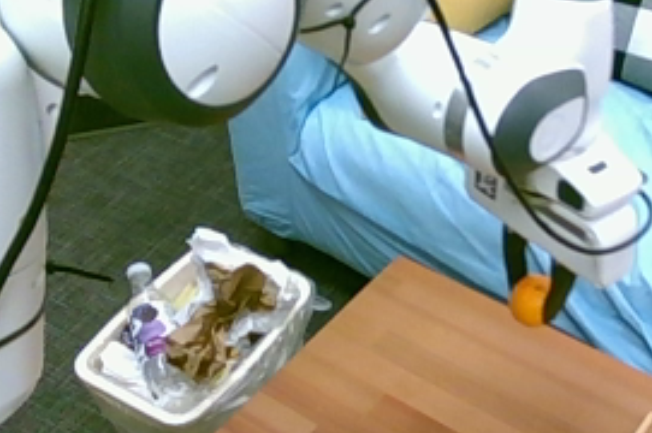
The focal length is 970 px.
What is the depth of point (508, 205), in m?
0.942
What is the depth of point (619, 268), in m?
0.864
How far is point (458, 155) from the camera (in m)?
0.769
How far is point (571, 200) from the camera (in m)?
0.835
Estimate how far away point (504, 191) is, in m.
0.938
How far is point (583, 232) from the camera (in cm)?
86.9
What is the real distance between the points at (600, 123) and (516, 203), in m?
0.127
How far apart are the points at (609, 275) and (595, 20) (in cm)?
22.4
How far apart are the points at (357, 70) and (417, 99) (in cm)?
19.3
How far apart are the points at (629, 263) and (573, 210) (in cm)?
7.4
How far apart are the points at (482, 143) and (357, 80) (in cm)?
10.8
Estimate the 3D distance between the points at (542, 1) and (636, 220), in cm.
21.2
